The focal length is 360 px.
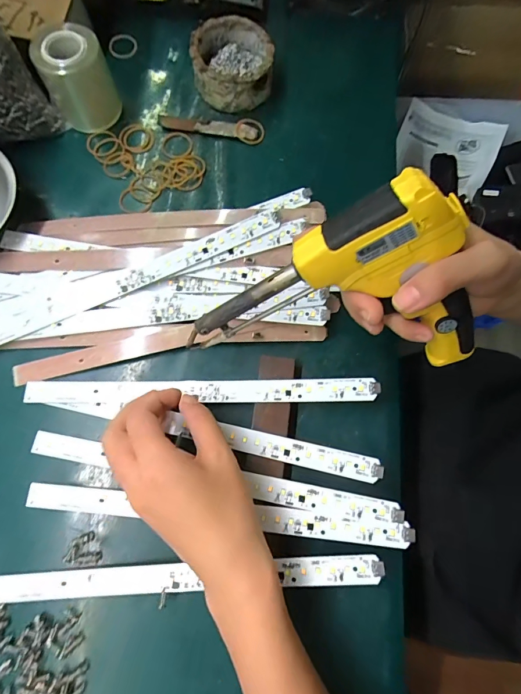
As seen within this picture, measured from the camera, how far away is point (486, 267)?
0.651 feet

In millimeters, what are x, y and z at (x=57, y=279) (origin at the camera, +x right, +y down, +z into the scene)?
(-177, -59, 317)

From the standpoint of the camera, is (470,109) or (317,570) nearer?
(317,570)

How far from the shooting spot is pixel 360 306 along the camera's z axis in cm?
22.6

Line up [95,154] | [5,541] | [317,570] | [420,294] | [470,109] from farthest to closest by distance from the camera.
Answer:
1. [470,109]
2. [95,154]
3. [5,541]
4. [317,570]
5. [420,294]

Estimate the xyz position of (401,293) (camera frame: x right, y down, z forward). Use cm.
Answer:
(8.2, -3.1, 21.2)

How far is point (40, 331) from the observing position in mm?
310

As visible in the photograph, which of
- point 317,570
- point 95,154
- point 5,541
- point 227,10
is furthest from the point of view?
point 227,10

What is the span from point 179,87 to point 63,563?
1.559 feet

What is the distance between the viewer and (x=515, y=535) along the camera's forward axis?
28.3 cm

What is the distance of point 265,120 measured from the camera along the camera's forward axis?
1.266ft

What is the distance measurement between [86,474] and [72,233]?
211mm

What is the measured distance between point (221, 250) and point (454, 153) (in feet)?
2.52

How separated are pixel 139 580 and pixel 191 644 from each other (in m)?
0.06

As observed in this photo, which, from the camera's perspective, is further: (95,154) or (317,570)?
(95,154)

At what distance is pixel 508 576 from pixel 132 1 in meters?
0.70

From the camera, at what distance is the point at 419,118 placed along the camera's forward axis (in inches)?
32.55

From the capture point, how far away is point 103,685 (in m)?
0.26

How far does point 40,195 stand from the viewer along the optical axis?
0.36m

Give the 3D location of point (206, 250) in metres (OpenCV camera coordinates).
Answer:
(-0.046, -0.082, 0.310)

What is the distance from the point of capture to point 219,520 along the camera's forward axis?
0.681ft

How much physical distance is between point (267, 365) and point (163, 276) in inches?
4.60

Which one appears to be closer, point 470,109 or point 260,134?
point 260,134
